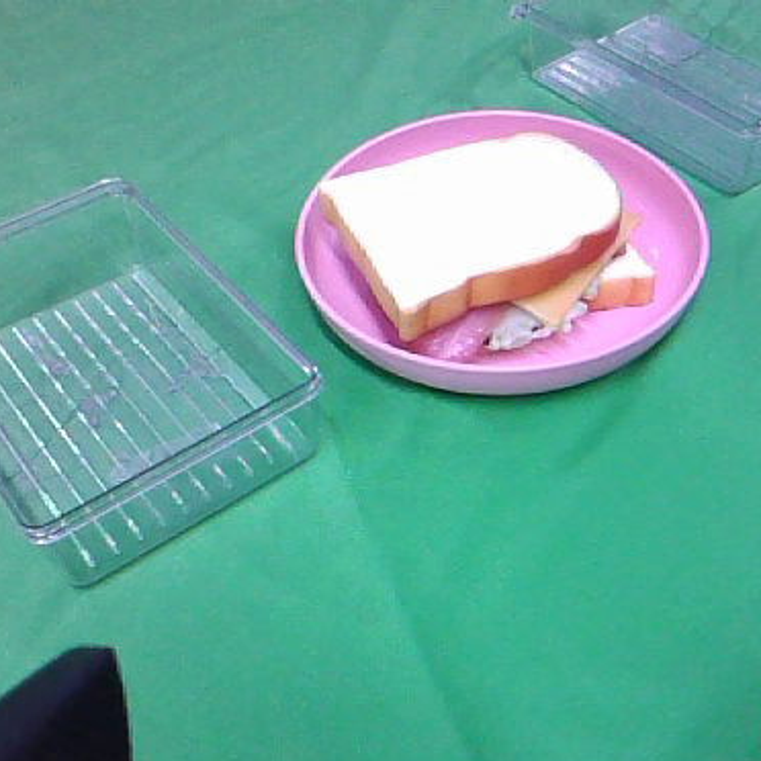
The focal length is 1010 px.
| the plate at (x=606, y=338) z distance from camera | 50.1 cm |
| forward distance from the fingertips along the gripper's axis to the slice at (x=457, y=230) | 39.3 cm |
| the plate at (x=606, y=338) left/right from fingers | Right 8.5 cm |
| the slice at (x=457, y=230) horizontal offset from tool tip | Right 1.1 cm |
